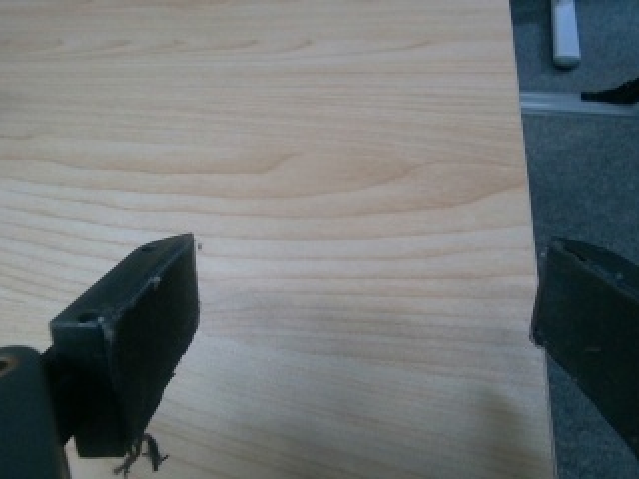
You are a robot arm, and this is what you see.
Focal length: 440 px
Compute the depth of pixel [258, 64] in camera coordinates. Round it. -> 0.24 m
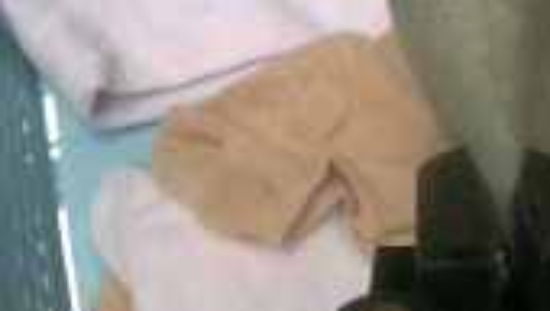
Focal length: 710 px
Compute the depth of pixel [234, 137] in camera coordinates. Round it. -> 0.27 m
